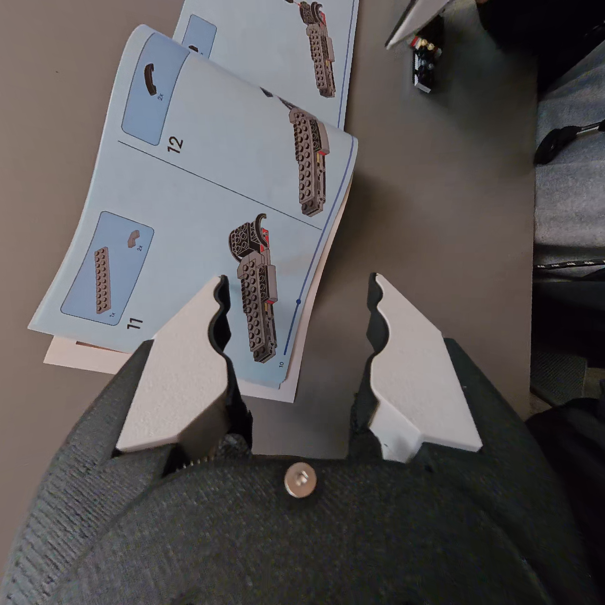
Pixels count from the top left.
depth reading for the open light-blue instruction booklet at pixel (207,194) (inches):
5.6
the point at (234,582) range from camera (inches):
1.5
closest between the point at (269,227) and the small dark lego build at pixel (423,66):
point at (269,227)
